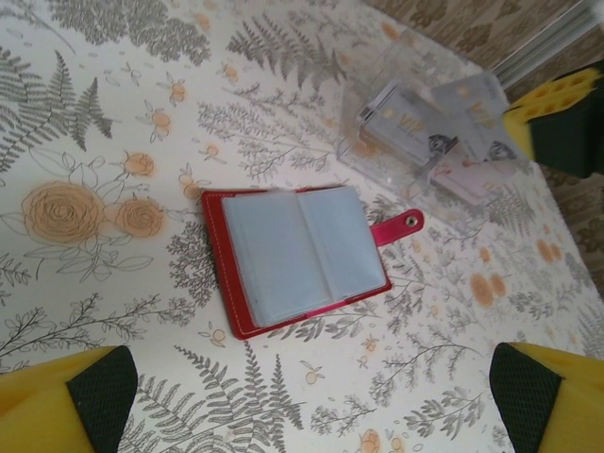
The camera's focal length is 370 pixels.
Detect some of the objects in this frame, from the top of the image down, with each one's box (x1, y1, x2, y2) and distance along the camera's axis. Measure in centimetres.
clear plastic box: [337, 30, 525, 230]; 36.5 cm
pink card: [428, 143, 517, 206]; 41.5 cm
red card holder: [201, 190, 424, 340]; 24.1 cm

